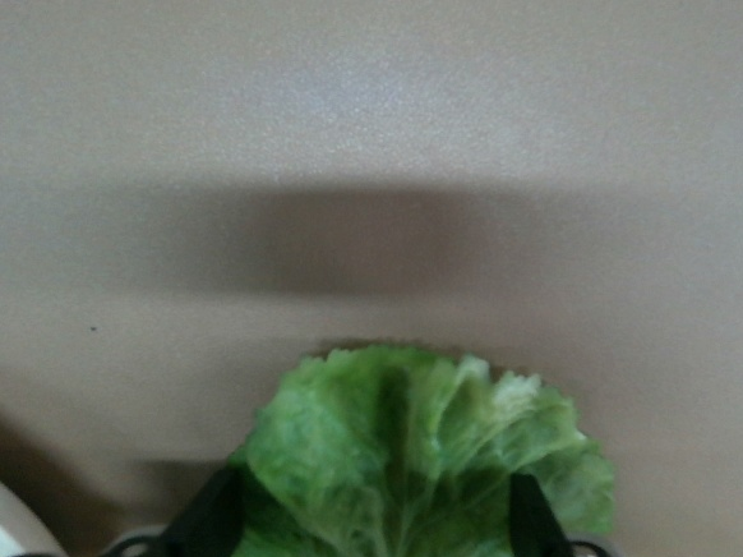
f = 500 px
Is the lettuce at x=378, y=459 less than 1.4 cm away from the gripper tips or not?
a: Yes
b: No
b
